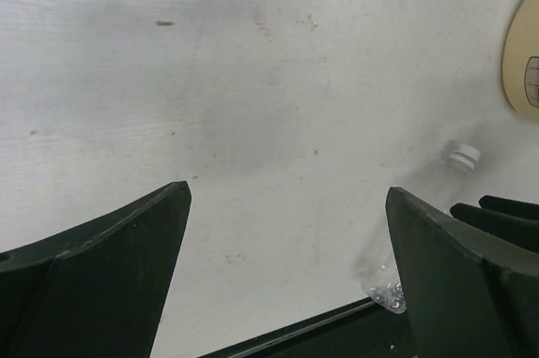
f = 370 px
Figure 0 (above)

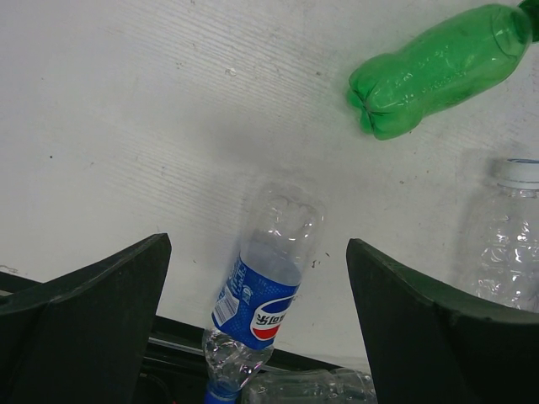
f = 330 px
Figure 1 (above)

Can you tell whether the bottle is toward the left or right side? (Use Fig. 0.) right
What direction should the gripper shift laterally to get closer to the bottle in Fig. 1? right
